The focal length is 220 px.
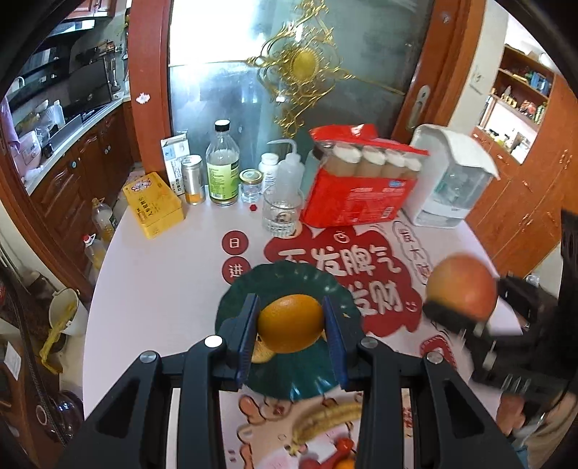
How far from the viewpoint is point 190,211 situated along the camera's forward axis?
1.596ft

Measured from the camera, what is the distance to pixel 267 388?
26.8 cm

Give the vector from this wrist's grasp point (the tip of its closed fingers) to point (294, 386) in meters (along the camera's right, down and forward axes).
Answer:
(0.010, 0.173, 0.148)

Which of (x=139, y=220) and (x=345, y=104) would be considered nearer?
(x=139, y=220)

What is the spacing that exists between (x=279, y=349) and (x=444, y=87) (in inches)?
29.02

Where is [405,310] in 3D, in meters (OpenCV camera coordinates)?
(0.247, 0.139, 0.405)

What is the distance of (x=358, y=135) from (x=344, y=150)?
4.9cm

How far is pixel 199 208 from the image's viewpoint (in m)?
0.50

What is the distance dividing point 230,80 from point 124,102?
1.65 meters

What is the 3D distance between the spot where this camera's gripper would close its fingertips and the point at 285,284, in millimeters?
263

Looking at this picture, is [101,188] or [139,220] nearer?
[139,220]

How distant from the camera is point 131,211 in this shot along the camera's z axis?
45.8cm

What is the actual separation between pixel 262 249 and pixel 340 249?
173 mm

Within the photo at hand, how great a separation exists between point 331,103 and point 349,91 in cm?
5.9

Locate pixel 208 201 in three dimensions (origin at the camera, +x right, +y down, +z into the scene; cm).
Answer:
(-19.4, -10.7, 51.7)

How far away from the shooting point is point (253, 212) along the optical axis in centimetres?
51.4

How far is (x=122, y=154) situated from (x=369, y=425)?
6.854ft

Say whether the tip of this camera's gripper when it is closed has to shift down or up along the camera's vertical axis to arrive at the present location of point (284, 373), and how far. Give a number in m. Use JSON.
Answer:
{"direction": "down", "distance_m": 0.160}

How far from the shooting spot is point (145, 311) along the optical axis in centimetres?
32.2

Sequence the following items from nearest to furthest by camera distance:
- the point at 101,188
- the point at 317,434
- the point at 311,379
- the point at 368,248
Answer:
the point at 317,434, the point at 311,379, the point at 368,248, the point at 101,188

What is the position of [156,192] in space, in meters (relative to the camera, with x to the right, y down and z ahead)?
(-0.306, -0.122, 0.442)

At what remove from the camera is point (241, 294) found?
1.175 ft

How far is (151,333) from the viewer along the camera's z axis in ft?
0.99

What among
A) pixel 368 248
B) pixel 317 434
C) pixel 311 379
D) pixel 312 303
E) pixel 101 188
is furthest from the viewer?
pixel 101 188

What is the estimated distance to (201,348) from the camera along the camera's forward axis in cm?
6.9

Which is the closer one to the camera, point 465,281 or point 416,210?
point 465,281

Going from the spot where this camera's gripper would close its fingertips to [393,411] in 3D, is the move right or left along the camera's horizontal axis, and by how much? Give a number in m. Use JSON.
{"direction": "right", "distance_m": 0.029}
